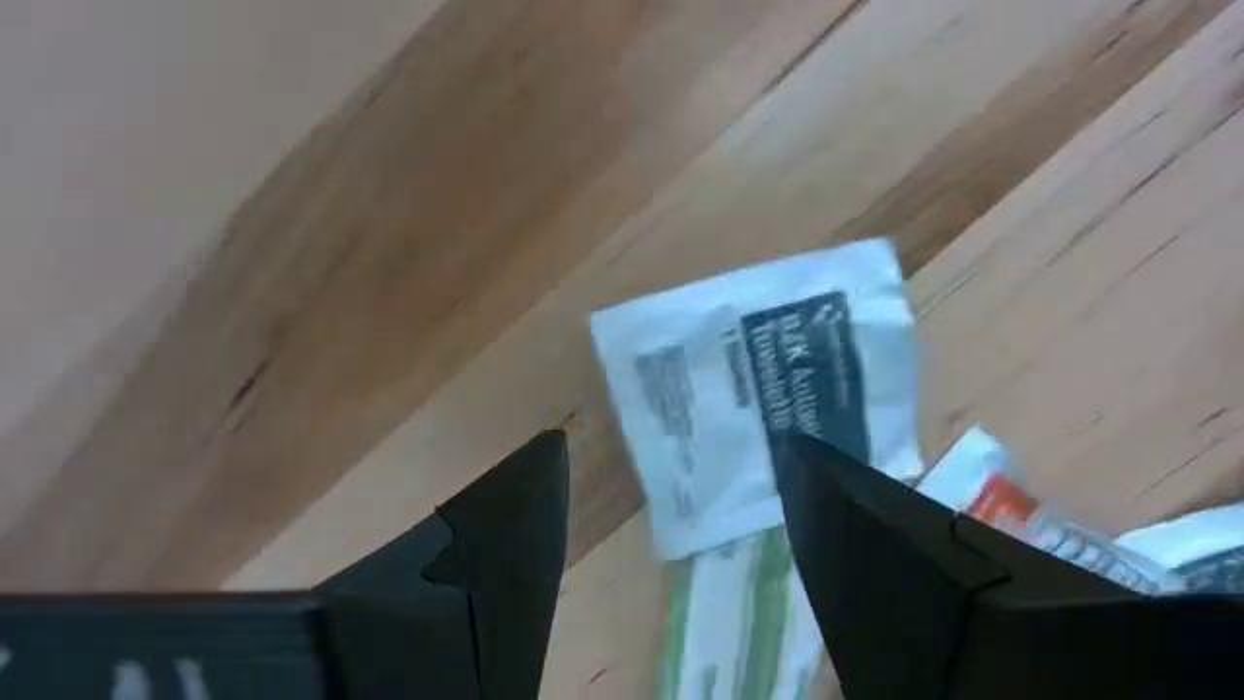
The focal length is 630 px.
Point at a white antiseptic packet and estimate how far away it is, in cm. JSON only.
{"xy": [762, 352], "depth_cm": 11.6}
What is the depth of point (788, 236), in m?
0.113
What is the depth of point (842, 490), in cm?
8.1
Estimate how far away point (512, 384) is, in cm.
11.2
